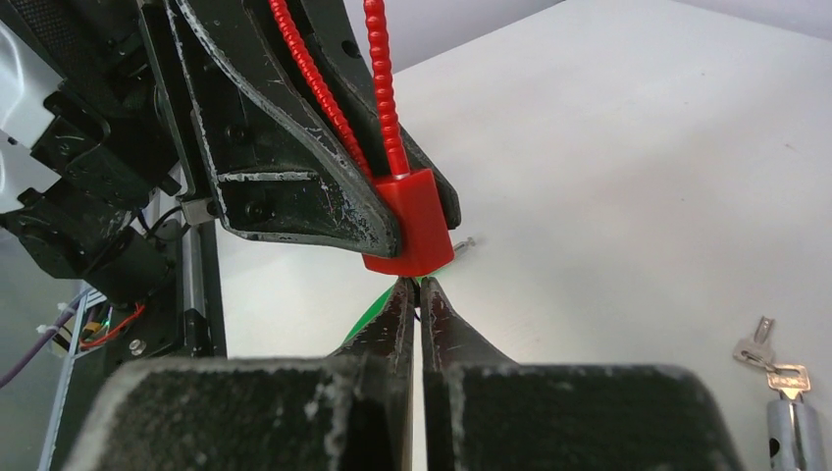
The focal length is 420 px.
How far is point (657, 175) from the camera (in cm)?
38.7
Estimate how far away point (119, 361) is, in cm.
37.7
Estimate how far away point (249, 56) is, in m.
0.136
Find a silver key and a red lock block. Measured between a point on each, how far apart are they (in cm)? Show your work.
Silver key: at (753, 350), depth ≈ 26.3 cm
Red lock block: at (408, 191), depth ≈ 12.4 cm
Offset in the image plane ≈ 23.0 cm
Depth offset = 26.3 - 12.4 = 13.9 cm
Distance = sqrt(offset in the image plane^2 + depth offset^2) = sqrt(23.0^2 + 13.9^2) = 26.9 cm
